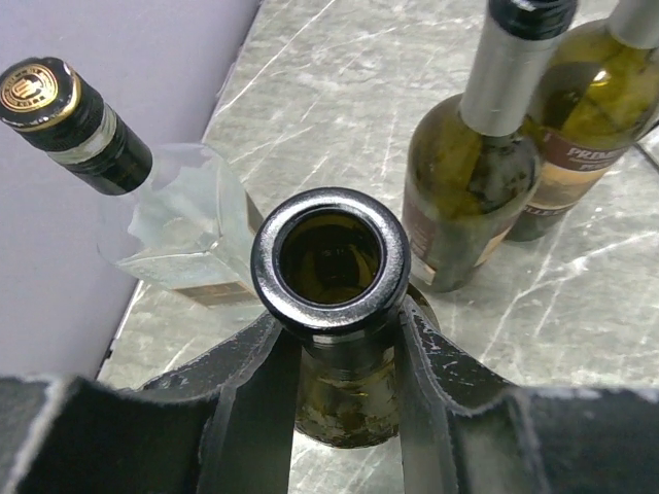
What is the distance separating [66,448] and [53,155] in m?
0.161

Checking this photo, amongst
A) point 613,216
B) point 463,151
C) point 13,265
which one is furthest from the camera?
point 613,216

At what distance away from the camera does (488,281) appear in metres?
0.394

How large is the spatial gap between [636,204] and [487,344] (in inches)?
8.00

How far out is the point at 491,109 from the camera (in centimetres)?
17.9

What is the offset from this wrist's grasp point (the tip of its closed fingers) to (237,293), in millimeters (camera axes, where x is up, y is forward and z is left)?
(-14, 162, 70)

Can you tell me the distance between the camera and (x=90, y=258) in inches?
16.07

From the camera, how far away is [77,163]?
174 millimetres

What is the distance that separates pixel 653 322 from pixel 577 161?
0.210m

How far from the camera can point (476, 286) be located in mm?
394

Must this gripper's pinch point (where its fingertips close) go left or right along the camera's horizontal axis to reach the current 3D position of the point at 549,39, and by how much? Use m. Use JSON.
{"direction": "right", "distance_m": 0.065}

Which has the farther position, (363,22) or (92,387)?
(363,22)

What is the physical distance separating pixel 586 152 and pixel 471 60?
0.889 feet

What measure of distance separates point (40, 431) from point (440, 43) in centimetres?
53.1

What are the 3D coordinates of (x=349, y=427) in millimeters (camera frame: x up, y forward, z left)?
(-64, 157, -7)

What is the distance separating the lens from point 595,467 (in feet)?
0.097

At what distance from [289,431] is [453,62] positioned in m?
0.462

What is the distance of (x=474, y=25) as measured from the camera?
1.604 ft

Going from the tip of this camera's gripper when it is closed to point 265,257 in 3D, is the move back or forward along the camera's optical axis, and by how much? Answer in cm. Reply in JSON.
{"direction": "back", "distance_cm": 4.7}

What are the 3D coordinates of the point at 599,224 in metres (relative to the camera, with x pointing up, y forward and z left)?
(0.021, 0.398, -0.256)

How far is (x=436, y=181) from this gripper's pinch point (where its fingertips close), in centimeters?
10.2

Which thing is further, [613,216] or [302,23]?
[302,23]

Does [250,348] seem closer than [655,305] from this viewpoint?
Yes

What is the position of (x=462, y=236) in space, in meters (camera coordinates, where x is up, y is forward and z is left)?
(0.006, 0.254, -0.078)

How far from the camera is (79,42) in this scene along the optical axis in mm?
342

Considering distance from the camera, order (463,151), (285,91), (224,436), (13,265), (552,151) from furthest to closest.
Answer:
(285,91) → (13,265) → (552,151) → (463,151) → (224,436)

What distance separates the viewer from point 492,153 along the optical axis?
204mm
